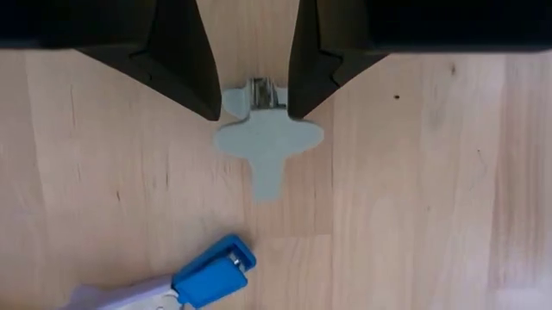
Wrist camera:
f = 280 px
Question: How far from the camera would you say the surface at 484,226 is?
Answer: 6.2 in

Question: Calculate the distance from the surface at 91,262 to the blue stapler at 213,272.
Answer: 2.6 in

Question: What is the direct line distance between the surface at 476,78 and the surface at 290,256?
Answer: 5.4 in

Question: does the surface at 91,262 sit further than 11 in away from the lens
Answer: no

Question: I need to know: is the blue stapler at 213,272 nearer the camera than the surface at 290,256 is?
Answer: yes

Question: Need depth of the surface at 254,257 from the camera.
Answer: 5.3 in

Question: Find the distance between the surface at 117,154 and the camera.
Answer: 5.2 in

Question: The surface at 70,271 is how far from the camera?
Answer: 5.4 in

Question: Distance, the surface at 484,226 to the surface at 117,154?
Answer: 7.9 in

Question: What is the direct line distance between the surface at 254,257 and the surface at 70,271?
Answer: 3.6 in

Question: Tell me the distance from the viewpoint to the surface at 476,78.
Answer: 5.8 in

